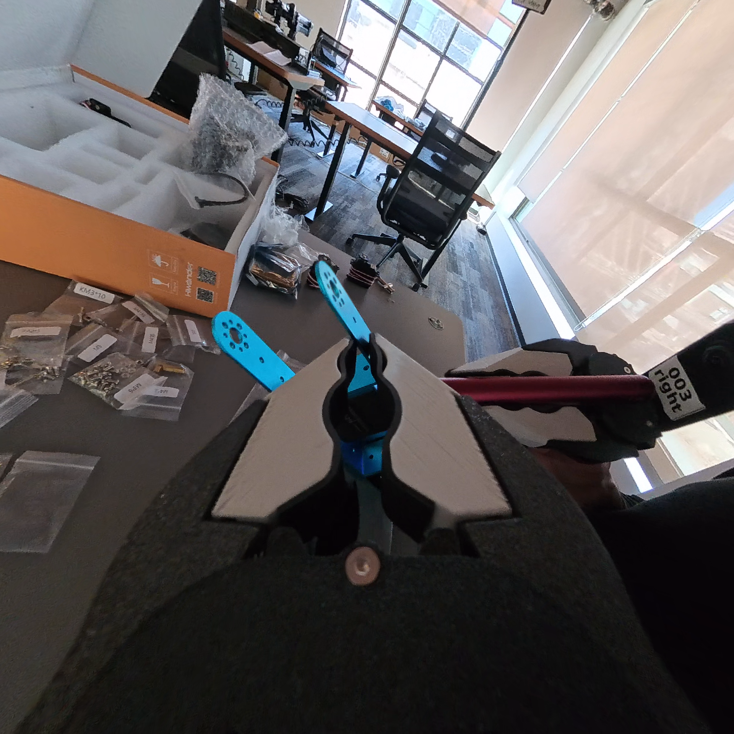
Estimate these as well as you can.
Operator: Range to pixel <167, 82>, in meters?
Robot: 1.677
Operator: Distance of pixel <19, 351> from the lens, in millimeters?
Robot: 240
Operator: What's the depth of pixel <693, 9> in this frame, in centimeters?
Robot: 259.9
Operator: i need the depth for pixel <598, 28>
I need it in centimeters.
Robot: 408.5
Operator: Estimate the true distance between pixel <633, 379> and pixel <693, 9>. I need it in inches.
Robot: 182.3
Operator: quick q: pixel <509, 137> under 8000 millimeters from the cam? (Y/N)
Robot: Y
